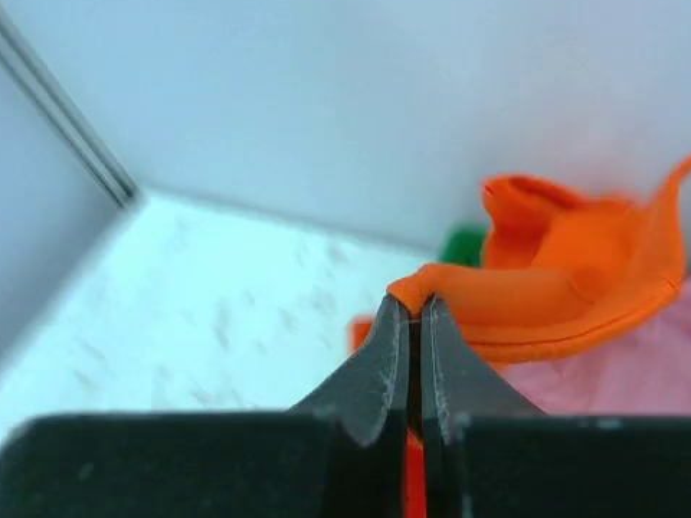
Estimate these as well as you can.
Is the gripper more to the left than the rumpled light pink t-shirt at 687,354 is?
yes
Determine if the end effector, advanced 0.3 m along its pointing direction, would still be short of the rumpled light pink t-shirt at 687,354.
no
